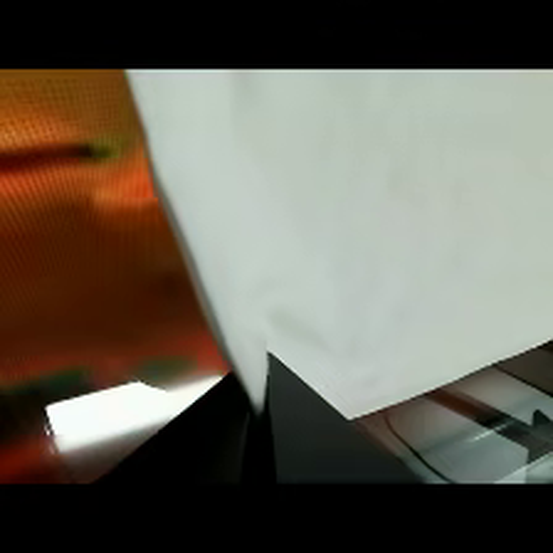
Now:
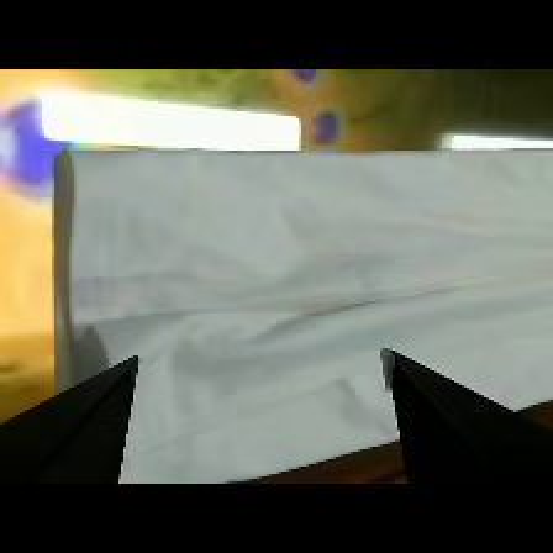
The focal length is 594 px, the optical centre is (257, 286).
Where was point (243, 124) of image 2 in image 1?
out of view
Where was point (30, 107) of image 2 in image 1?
out of view
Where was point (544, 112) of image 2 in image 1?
out of view
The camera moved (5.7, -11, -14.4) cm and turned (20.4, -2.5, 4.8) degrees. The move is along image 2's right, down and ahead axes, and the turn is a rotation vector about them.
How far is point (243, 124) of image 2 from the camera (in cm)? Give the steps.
Match in image 1: out of view, so can't triangulate
Depth ≈ 30.0 cm
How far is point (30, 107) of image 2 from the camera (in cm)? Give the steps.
Match in image 1: out of view, so can't triangulate
Depth ≈ 25.0 cm
